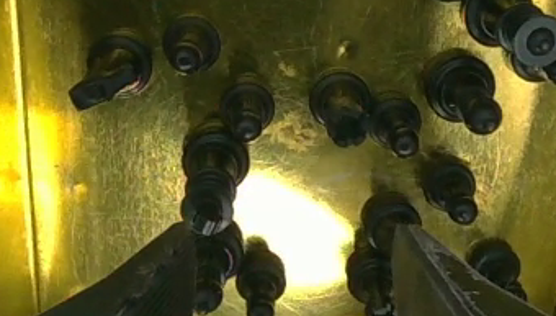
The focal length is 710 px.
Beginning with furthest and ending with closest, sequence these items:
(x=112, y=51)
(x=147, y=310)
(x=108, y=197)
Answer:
(x=108, y=197)
(x=112, y=51)
(x=147, y=310)

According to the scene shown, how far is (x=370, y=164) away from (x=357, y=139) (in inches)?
1.33

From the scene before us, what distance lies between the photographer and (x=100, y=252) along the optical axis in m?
0.226

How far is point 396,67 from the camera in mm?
203

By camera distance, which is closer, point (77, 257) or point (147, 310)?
point (147, 310)

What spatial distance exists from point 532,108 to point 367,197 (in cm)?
5.6

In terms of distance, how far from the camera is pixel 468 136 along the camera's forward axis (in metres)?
0.210

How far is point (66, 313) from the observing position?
0.310 ft

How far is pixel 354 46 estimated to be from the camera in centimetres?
20.0

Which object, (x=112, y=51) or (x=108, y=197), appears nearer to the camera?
(x=112, y=51)

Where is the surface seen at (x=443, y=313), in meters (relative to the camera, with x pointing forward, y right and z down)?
(0.095, 0.022, 0.021)

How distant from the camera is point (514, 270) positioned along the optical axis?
220 mm

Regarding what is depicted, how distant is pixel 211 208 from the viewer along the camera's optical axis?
0.188 meters

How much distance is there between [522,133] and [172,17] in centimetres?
10.8

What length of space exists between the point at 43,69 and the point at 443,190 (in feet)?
0.395

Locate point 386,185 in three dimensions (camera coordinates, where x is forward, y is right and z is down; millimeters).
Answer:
(217, 34, 8)

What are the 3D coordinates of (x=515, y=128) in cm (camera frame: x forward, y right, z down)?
(20.9, 7.1, -0.9)

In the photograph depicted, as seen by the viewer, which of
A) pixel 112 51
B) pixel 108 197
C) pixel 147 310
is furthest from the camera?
pixel 108 197

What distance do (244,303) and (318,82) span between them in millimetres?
79

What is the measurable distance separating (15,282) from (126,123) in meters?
0.055

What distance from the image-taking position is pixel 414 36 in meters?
0.199

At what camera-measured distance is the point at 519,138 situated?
21.1 cm
